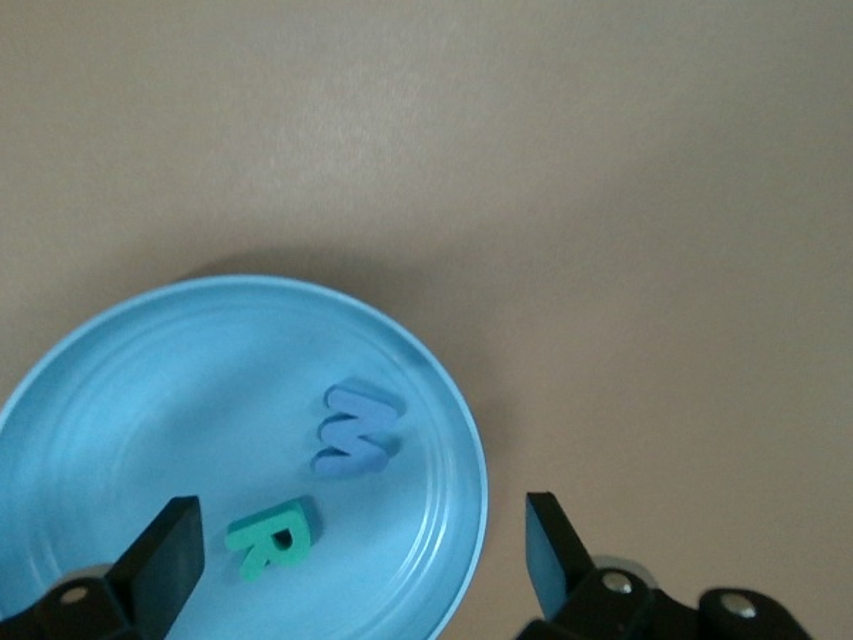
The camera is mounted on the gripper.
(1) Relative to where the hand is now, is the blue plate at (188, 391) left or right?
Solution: Left.
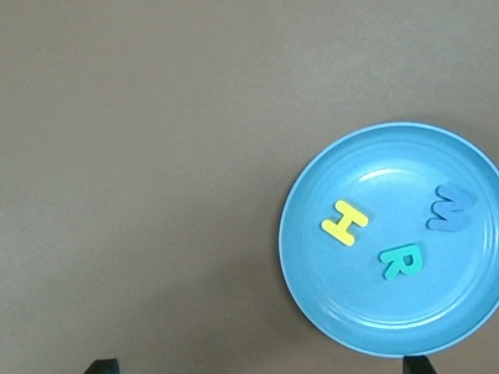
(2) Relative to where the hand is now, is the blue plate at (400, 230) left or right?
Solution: Right.
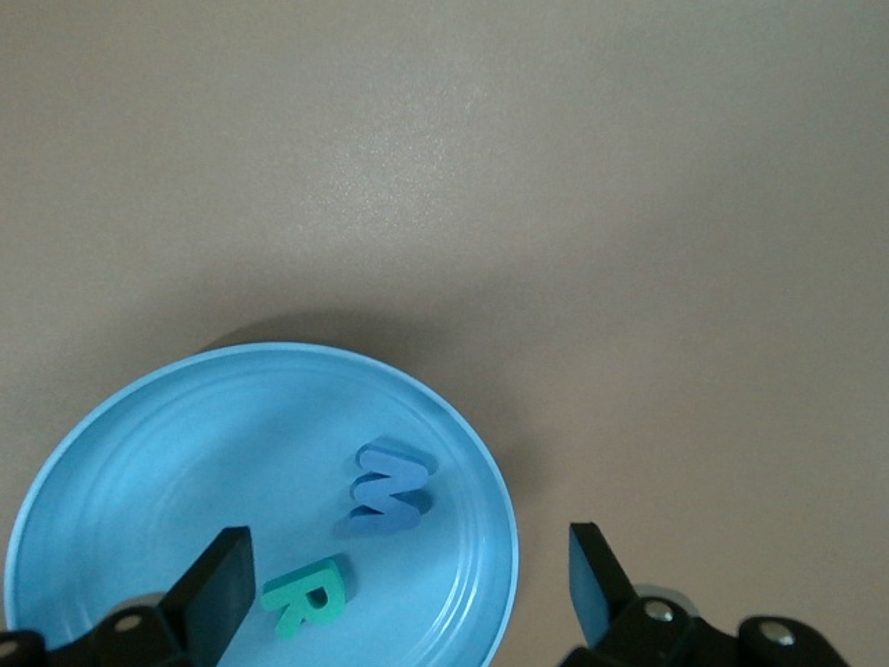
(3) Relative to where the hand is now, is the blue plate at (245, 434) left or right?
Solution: Left.
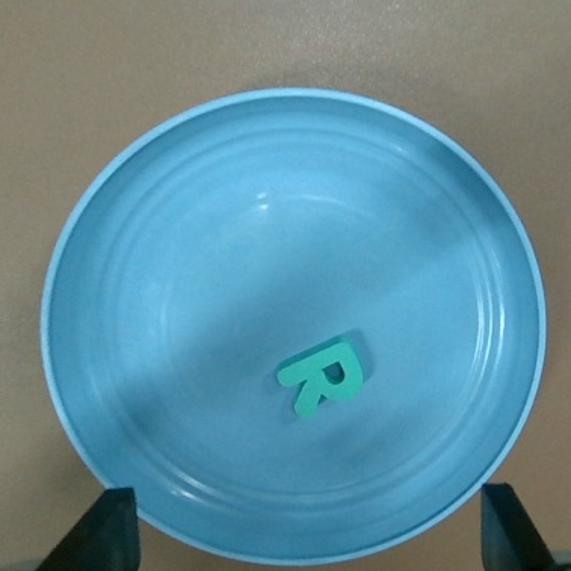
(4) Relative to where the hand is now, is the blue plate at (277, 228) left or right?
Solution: Left.
